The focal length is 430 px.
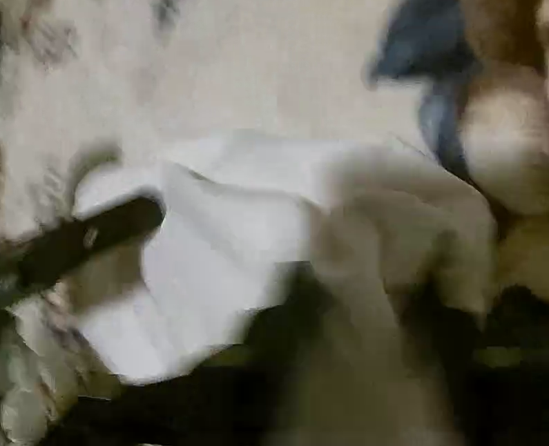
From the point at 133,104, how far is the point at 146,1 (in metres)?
0.079

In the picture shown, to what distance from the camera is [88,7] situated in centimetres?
37.0

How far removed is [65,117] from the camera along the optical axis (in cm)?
39.4

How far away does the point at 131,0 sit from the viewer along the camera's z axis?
0.993 feet

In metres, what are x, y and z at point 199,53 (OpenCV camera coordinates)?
(-0.048, -0.098, 0.239)

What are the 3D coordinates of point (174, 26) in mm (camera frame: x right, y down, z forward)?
(-71, -125, 256)

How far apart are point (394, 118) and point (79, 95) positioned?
327mm

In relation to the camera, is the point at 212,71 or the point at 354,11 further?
the point at 212,71

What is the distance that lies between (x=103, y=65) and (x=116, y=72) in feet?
0.098

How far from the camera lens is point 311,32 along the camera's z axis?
0.182 metres

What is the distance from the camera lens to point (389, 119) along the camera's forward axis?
16.0 cm

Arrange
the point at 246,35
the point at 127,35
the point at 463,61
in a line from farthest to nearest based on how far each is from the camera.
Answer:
the point at 127,35 > the point at 246,35 > the point at 463,61

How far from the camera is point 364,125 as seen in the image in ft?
0.552

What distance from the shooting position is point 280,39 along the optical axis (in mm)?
195

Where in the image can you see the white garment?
(255, 237)

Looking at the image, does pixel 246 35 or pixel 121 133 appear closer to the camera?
pixel 246 35

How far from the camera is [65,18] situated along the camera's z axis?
0.418 metres

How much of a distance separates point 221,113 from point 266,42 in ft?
0.152
